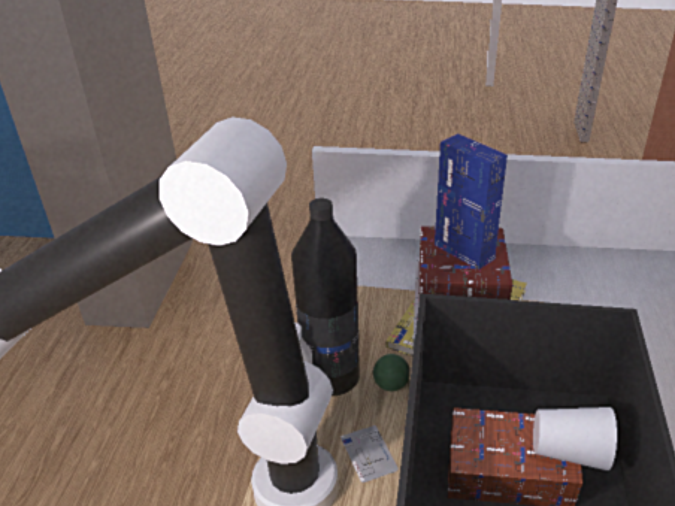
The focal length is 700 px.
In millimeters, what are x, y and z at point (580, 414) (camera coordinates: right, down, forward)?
(299, 199, 832)

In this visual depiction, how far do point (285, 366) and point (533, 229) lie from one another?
2.441ft

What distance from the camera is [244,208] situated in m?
0.618

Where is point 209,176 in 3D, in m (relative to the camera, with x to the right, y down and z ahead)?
(-0.106, -0.063, 0.611)

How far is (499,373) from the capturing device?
40.56 inches

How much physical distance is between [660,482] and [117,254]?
62.4 cm

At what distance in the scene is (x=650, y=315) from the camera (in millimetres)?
1171

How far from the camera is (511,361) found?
1.013m

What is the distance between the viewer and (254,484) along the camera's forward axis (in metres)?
0.892

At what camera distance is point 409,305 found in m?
1.220

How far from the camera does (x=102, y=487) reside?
176.4 centimetres

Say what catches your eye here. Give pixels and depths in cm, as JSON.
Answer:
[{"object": "cup", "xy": [577, 436], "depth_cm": 81.5}, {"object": "ball", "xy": [392, 372], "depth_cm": 102.1}]

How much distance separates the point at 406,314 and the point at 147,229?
60.5 centimetres

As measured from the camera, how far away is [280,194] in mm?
2881

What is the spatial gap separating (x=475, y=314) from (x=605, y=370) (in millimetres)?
219
